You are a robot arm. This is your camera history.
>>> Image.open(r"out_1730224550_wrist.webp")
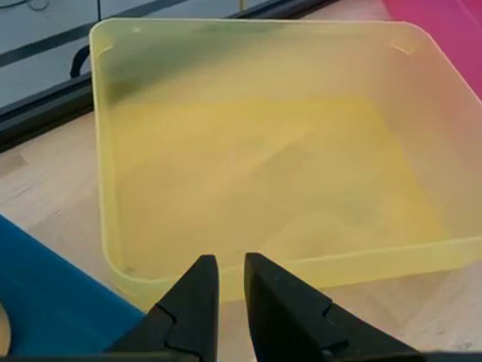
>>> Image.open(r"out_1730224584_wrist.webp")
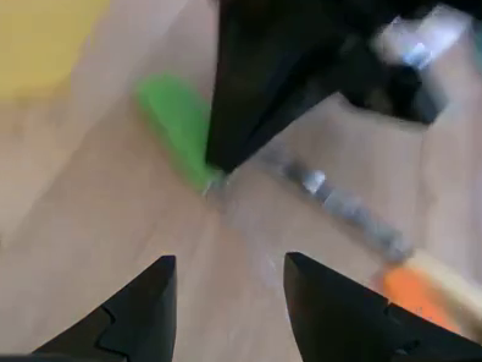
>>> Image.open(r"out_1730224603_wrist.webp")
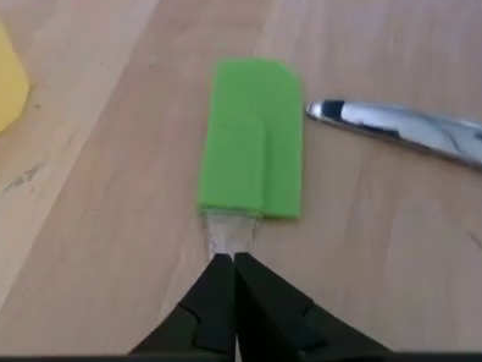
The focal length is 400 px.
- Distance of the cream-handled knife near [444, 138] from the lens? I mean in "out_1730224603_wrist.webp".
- 124 mm.
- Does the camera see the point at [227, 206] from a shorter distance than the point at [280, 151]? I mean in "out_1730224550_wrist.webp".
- Yes.
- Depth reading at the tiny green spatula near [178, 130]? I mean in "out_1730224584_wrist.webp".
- 198 mm.
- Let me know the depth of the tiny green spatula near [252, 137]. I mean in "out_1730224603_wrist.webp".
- 124 mm.
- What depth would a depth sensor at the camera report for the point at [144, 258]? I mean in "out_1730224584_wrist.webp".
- 161 mm.
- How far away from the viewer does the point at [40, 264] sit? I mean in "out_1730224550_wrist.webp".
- 167 mm.
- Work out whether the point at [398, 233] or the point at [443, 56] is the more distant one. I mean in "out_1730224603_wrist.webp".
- The point at [443, 56].
